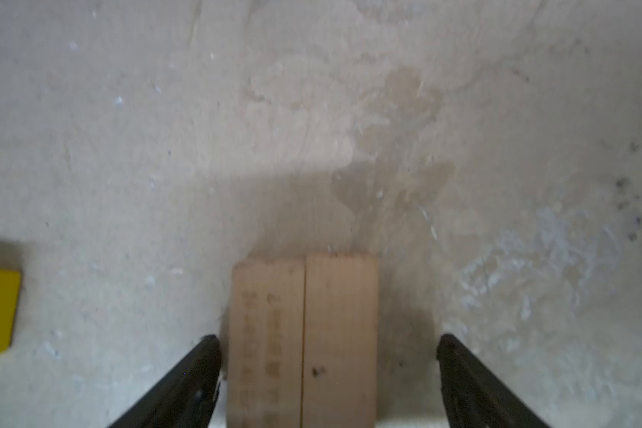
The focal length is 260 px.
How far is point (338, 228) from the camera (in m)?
0.101
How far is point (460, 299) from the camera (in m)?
0.102
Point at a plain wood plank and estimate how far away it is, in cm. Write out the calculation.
Pixel: (340, 305)
Opposite edges: (304, 343), (376, 345)
Apparent span = √((376 − 304)² + (345 − 343)²) = 72 px
Physical span ≈ 2.4 cm
Distance = focal length × physical span ÷ apparent span = 260 × 2.4 ÷ 72 = 8.7 cm
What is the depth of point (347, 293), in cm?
8.6
